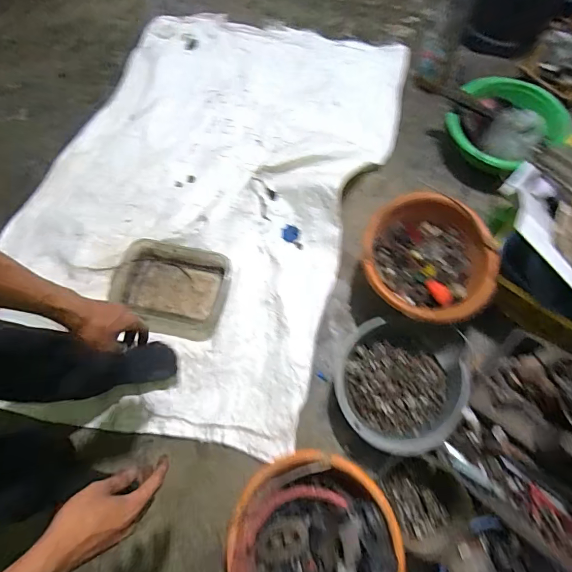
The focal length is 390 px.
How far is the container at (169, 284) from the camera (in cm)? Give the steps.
Endpoints: (112, 275), (225, 302)
True size ~ 26.9 cm
Apparent size = sqrt((225 - 112)**2 + (302 - 275)**2) = 116 px
Depth = focal length * true size / apparent size = 390 * 26.9 / 116 = 90.4 cm
